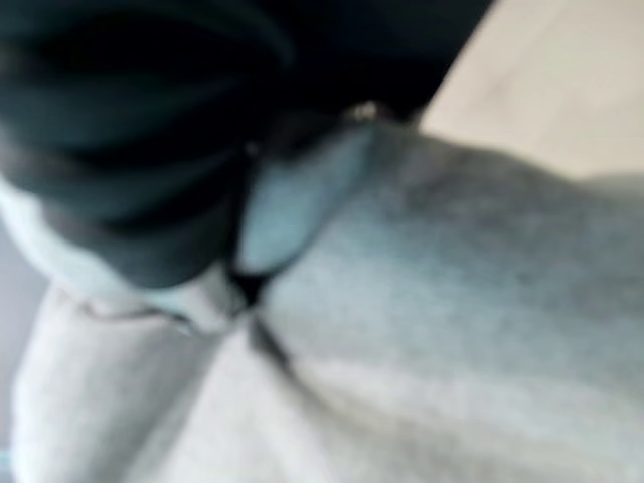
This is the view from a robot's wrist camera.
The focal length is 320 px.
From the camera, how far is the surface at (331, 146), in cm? 6.9 cm.
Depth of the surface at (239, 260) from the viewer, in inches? 3.0 in.
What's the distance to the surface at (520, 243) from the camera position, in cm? 6.1 cm.
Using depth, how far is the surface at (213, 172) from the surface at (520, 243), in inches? 2.4 in.
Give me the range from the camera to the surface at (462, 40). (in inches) 3.0 in.
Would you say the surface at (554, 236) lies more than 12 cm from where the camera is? No.
